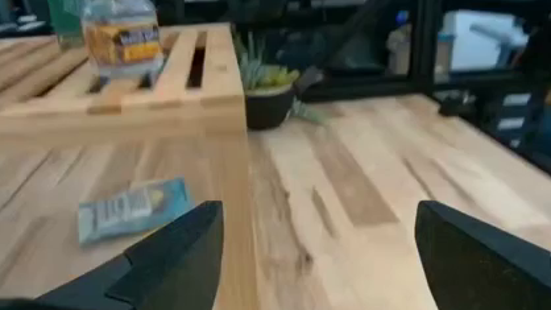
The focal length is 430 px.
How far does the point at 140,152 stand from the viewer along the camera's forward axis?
21.83 inches

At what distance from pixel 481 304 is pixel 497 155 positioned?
1.604ft

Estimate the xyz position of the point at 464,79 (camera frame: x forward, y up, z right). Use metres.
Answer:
(0.742, 0.131, 0.329)

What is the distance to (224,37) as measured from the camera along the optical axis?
1.126 ft

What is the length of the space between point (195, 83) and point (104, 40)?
54 mm

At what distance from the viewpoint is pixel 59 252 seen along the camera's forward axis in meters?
0.369

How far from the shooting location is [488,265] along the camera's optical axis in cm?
7.3

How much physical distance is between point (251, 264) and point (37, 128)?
12.8 cm

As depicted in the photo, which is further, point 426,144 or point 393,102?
point 393,102

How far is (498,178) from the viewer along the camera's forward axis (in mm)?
453

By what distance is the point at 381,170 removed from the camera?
48.8 centimetres

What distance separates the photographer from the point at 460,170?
18.78 inches

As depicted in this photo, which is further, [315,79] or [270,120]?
[315,79]

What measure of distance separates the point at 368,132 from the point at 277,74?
150 mm

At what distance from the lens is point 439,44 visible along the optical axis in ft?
2.347

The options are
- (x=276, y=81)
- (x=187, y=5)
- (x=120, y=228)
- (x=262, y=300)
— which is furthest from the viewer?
(x=276, y=81)

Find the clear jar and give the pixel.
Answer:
(121, 23)

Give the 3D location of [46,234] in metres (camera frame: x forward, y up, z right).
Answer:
(0.395, -0.073, -0.213)

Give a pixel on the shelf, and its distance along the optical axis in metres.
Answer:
(44, 103), 0.197 metres
